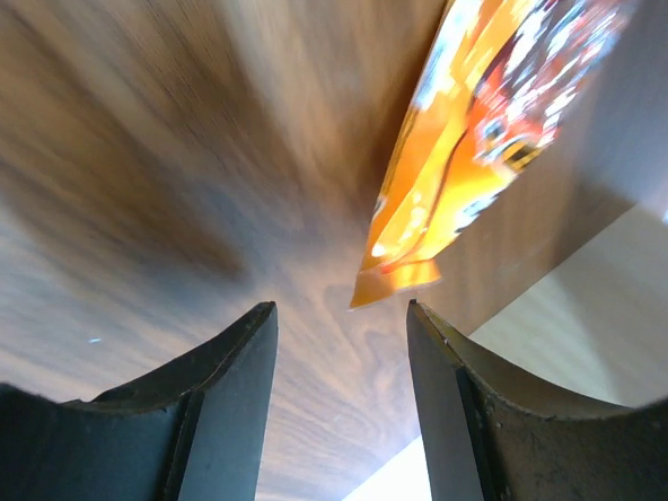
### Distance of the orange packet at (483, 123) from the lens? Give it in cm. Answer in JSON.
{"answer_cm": 13.2}

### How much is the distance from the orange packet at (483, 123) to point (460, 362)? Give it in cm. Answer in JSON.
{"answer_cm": 7.7}

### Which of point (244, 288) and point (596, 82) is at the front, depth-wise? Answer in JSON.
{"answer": "point (244, 288)"}

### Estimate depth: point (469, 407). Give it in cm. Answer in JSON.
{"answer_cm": 7.4}

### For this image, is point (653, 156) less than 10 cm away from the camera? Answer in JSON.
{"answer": false}

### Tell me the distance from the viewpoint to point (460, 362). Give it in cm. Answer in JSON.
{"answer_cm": 8.8}

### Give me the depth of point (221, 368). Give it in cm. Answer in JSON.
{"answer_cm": 8.7}

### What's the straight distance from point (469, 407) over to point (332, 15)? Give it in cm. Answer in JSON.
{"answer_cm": 9.5}

